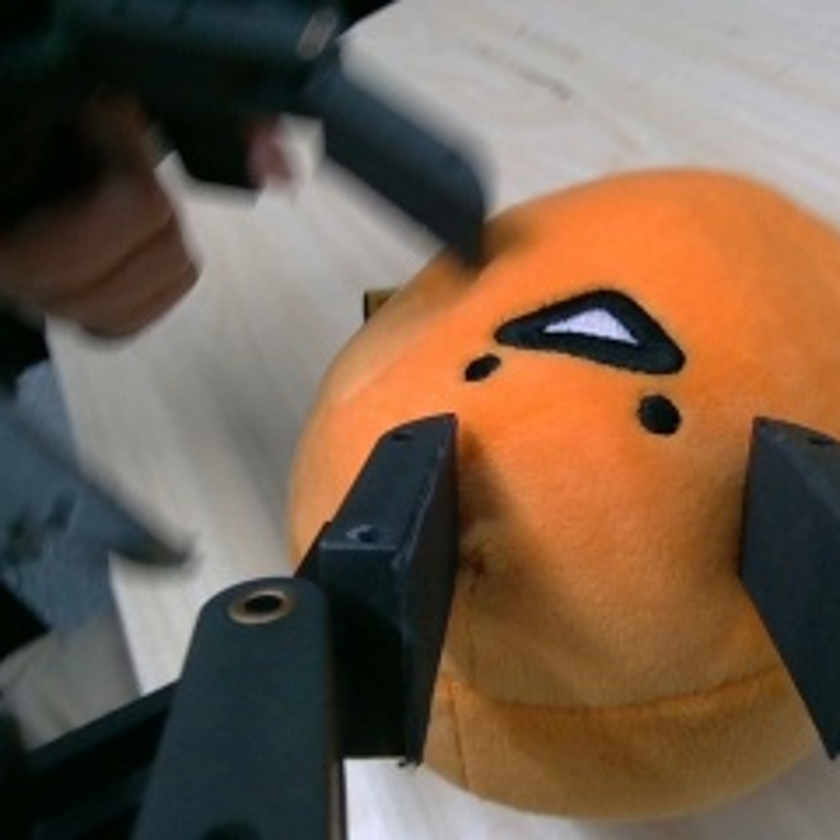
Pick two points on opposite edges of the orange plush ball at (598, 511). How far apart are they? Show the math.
Actual size ≈ 12.4 cm
Opposite edges: (437, 771), (791, 204)
Apparent size = √((791 − 437)² + (771 − 204)²) = 668 px
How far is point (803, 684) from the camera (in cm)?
8.2
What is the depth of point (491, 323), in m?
0.132
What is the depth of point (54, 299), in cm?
17.0
